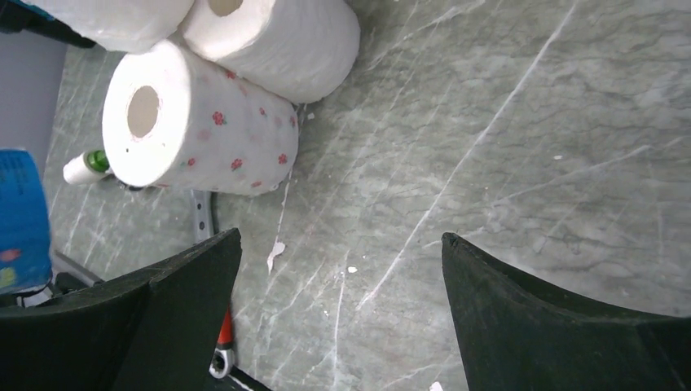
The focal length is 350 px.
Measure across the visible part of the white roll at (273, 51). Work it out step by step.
Physical size ≈ 12.9 cm
Opposite edges: (195, 51), (358, 51)
Size in the image = 358 − 195 = 163 px
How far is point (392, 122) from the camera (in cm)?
28.7
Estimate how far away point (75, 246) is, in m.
0.516
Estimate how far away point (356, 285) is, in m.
0.292
